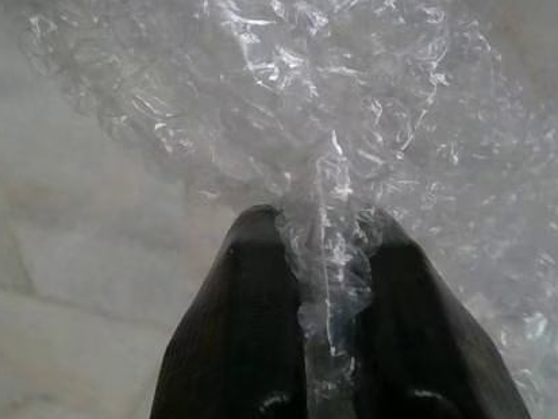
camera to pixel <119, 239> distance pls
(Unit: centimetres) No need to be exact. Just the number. 68
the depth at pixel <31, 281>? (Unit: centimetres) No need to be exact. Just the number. 73
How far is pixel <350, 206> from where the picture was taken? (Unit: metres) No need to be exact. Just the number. 0.08
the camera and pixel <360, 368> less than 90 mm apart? Yes
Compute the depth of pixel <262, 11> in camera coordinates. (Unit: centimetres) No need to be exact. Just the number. 10
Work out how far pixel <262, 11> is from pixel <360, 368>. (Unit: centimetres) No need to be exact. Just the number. 7
